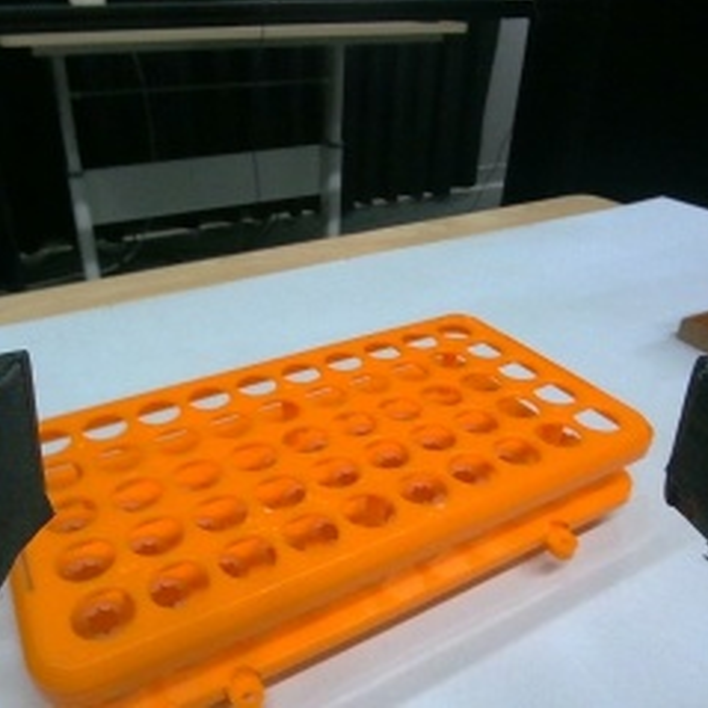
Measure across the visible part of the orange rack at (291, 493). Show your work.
Actual size ≈ 23.9 cm
Opposite edges: (16, 597), (649, 431)
Apparent size = sqrt((649 - 16)^2 + (597 - 431)^2) = 654 px
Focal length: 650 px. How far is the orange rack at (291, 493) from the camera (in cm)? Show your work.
Depth = focal length * actual size / apparent size = 650 * 23.9 / 654 = 23.8 cm
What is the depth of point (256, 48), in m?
1.981
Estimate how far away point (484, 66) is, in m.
2.503
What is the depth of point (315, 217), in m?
2.474
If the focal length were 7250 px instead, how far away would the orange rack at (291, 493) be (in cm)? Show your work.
Depth = focal length * actual size / apparent size = 7250 * 23.9 / 654 = 264.9 cm
